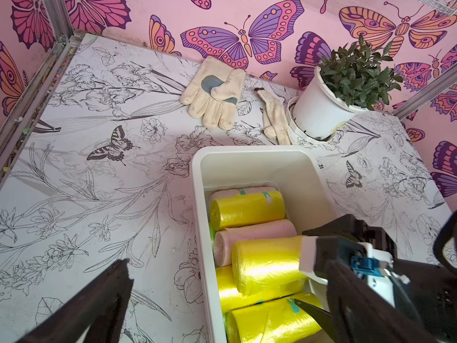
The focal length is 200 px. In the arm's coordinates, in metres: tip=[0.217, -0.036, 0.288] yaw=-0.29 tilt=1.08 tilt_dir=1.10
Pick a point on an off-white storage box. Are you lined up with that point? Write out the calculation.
Off-white storage box: at (262, 167)
Going straight down, the gripper lands at: (174, 293)
Gap right in the picture ≈ 0.117 m
Gap up in the picture ≈ 0.172 m
Picture right, in the arm's axes = (cos(yaw), sin(yaw)) = (cos(-0.29), sin(-0.29)) = (0.958, -0.286)
Picture up, in the arm's axes = (-sin(yaw), cos(yaw)) = (0.286, 0.958)
Move = gap right · picture right + gap up · picture up = 0.117 · (0.958, -0.286) + 0.172 · (0.286, 0.958) = (0.161, 0.131) m
New position = tip + move = (0.217, -0.036) + (0.161, 0.131) = (0.378, 0.095) m
Distance to move = √(0.161² + 0.131²) = 0.208 m
Lined up (within 0.02 m)? 0.208 ≥ 0.02, so no
